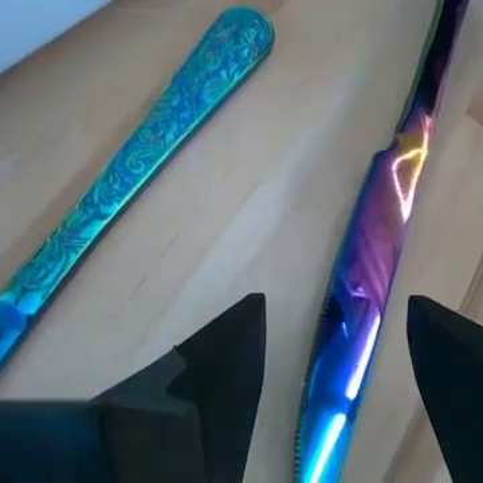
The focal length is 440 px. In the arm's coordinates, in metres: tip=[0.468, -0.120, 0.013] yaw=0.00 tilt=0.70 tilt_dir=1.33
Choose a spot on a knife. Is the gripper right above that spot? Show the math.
Knife: at (368, 259)
Where the gripper would land: (327, 324)
Offset right in the picture ~ 0.012 m
Offset up in the picture ~ 0.019 m
Picture right, in the arm's axes = (cos(yaw), sin(yaw)) = (cos(0.00), sin(0.00)) = (1.000, 0.000)
Picture up, in the arm's axes = (-sin(yaw), cos(yaw)) = (0.000, 1.000)
Move = offset right * picture right + offset up * picture up = 0.012 * (1.000, 0.000) + 0.019 * (0.000, 1.000) = (0.012, 0.019) m
Target = tip + move = (0.468, -0.120) + (0.012, 0.019) = (0.480, -0.101) m
Length of the move = sqrt(0.012**2 + 0.019**2) = 0.022 m
Lined up (within 0.02 m)? 0.022 >= 0.02, so no
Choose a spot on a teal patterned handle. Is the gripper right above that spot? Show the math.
Teal patterned handle: at (234, 47)
Where the gripper would land: (327, 324)
Offset right in the picture ~ -0.031 m
Offset up in the picture ~ 0.089 m
Picture right, in the arm's axes = (cos(yaw), sin(yaw)) = (cos(0.00), sin(0.00)) = (1.000, 0.000)
Picture up, in the arm's axes = (-sin(yaw), cos(yaw)) = (0.000, 1.000)
Move = offset right * picture right + offset up * picture up = -0.031 * (1.000, 0.000) + 0.089 * (0.000, 1.000) = (-0.031, 0.089) m
Target = tip + move = (0.468, -0.120) + (-0.031, 0.089) = (0.437, -0.031) m
Length of the move = sqrt((-0.031)**2 + 0.089**2) = 0.094 m
Lined up (within 0.02 m)? 0.094 >= 0.02, so no
